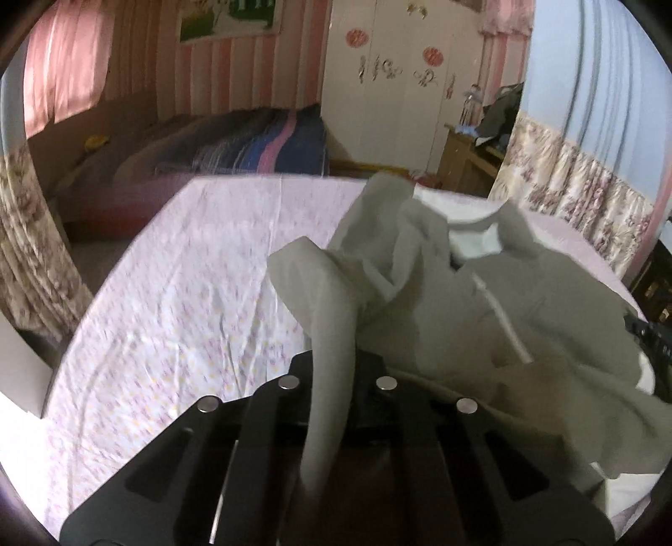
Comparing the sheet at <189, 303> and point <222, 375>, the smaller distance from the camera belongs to point <222, 375>.
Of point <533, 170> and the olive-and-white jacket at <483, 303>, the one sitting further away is point <533, 170>.
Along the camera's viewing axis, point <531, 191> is 51.4 centimeters out.
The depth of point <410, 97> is 204.4 centimeters.
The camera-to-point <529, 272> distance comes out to 21.3 centimeters.
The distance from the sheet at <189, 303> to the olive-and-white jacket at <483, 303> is 27.9 centimeters.
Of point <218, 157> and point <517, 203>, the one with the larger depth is point <218, 157>.
